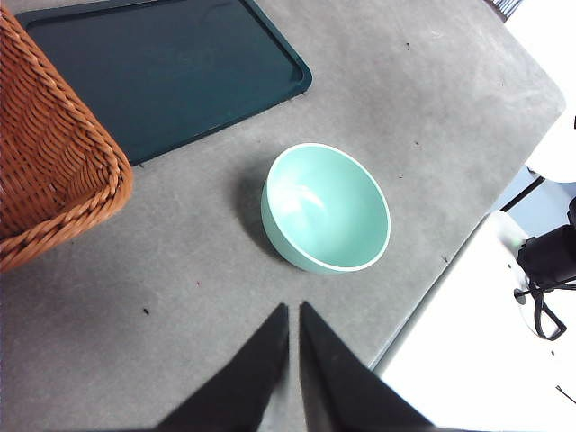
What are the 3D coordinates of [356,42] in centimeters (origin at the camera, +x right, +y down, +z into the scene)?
(8.6, -24.2, 57.0)

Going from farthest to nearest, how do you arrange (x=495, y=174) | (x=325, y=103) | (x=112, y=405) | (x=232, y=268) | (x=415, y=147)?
(x=495, y=174) → (x=415, y=147) → (x=325, y=103) → (x=232, y=268) → (x=112, y=405)

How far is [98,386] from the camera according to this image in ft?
0.86

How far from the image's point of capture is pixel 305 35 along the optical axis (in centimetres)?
52.5

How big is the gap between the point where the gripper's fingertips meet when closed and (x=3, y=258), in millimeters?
180

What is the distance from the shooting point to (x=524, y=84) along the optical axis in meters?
0.76

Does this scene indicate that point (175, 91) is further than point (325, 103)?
No

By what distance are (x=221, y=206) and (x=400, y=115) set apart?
0.30 meters

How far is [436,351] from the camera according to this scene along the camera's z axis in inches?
15.61

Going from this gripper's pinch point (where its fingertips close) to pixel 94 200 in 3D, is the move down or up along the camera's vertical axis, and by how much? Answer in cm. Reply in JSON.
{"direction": "up", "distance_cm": 4.0}

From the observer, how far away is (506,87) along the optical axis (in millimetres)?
722

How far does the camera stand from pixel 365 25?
23.66 inches

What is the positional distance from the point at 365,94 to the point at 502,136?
0.26m

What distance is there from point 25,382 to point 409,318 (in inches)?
12.59

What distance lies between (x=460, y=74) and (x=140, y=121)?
1.740 feet

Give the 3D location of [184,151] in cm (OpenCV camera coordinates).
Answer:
(-9.9, -5.8, 36.7)

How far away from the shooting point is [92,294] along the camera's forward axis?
28.3 cm

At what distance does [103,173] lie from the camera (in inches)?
10.45

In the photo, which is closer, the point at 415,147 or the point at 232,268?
the point at 232,268

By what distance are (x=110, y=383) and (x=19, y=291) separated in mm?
84

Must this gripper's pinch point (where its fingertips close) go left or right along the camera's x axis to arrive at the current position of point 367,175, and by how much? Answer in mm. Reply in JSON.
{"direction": "right", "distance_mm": 67}

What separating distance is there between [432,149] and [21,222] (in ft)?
1.51

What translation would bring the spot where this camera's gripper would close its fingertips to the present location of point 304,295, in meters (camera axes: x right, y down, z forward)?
(0.008, 0.040, 0.236)

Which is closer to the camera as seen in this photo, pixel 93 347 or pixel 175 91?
pixel 93 347

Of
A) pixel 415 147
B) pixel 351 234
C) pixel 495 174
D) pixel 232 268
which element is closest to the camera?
pixel 232 268

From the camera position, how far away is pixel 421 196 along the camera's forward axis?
0.49 meters

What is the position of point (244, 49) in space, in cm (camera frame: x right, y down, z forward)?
(-5.6, -18.6, 45.7)
